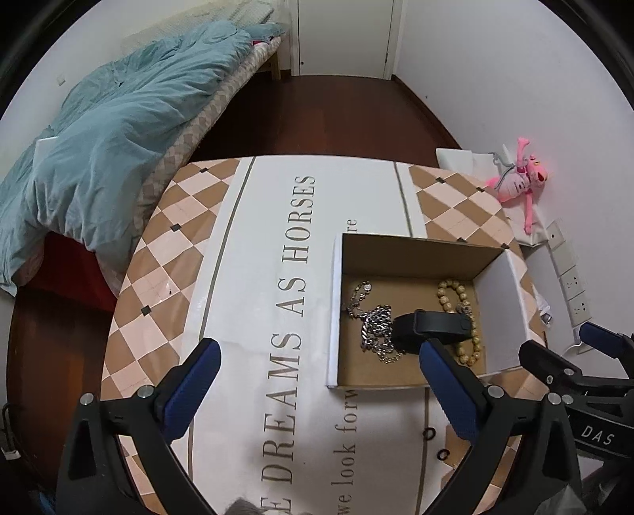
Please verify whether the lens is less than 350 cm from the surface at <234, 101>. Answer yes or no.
Yes

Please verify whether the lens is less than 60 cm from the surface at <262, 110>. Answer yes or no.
No

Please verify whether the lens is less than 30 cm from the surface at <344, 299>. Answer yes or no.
Yes

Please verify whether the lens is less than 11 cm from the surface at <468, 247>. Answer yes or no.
No

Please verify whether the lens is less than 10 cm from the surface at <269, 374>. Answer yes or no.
No

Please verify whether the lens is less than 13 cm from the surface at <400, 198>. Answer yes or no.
No

